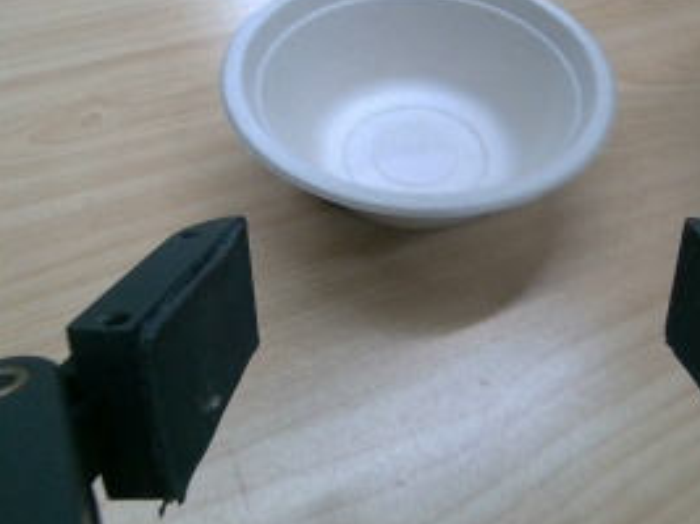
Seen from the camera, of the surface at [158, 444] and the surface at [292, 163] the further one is the surface at [292, 163].
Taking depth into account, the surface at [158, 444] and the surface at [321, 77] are 189 mm apart.
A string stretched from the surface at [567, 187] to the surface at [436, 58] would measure 79 mm.
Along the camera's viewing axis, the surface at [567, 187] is 217 mm out.
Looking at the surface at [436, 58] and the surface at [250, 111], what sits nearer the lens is the surface at [250, 111].
